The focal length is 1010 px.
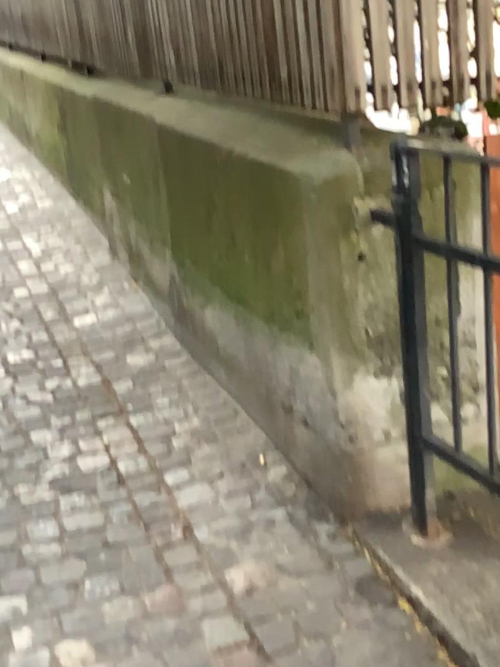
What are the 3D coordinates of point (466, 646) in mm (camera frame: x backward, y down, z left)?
(-2087, 639, -443)

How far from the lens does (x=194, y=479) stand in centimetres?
288

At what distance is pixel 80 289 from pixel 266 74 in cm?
202

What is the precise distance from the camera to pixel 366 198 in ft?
7.98

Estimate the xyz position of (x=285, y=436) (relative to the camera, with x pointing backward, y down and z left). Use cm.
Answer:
(-291, 30, -10)

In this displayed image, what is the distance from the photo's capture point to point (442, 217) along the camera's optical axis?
2.38 meters

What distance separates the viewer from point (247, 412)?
10.5 ft

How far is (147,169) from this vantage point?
154 inches

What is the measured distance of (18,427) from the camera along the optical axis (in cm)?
327

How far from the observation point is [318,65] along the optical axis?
246 cm

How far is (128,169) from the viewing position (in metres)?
4.30

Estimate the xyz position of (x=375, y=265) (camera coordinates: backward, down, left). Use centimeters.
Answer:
(-249, -17, -31)

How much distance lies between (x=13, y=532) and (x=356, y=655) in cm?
100

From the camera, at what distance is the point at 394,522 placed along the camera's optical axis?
2584 mm
